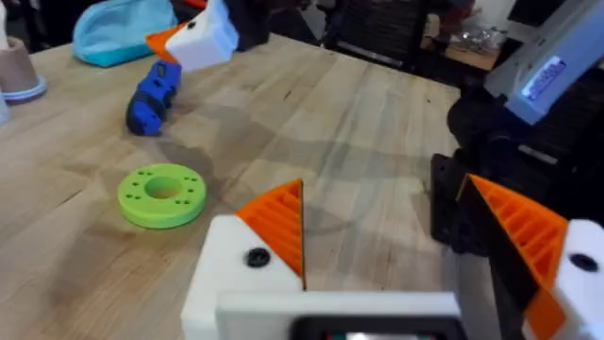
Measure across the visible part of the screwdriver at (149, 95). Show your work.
True size ≈ 5.4 cm
Opposite edges: (135, 90), (171, 105)
Apparent size = sqrt((171 - 135)^2 + (105 - 90)^2) = 39 px
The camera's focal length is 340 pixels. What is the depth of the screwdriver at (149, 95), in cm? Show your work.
Depth = focal length * true size / apparent size = 340 * 5.4 / 39 = 47.1 cm
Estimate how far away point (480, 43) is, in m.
1.519
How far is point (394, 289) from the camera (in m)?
0.347
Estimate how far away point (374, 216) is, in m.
0.427
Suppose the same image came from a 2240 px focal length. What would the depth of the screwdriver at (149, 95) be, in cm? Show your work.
Depth = focal length * true size / apparent size = 2240 * 5.4 / 39 = 310.2 cm
